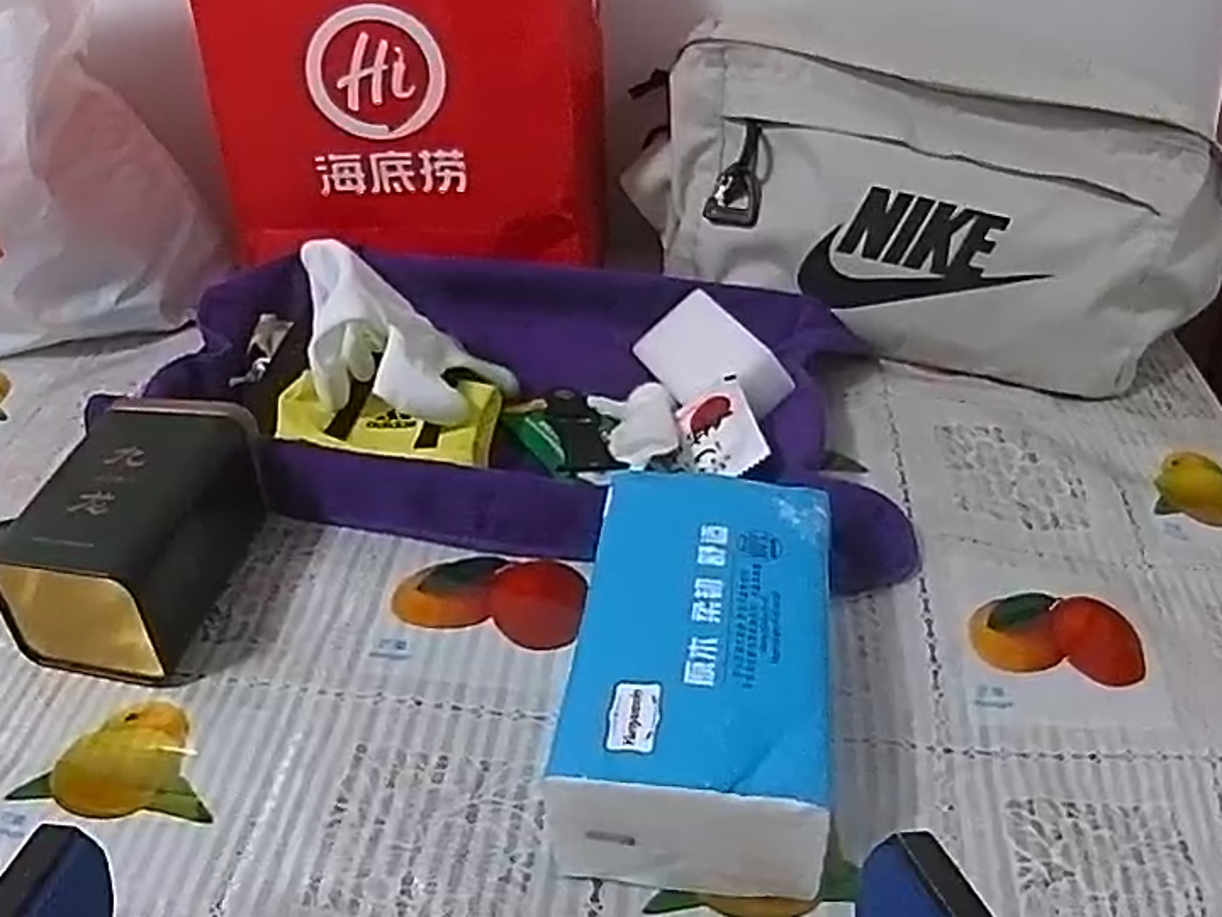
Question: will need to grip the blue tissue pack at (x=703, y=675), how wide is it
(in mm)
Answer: Just about 86 millimetres.

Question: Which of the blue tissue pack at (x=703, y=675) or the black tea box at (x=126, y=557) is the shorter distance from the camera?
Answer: It's the blue tissue pack.

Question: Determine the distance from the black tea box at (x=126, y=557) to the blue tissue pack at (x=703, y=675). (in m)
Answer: Around 0.222 metres.

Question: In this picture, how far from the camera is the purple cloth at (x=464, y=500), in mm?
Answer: It's roughly 462 millimetres from the lens.

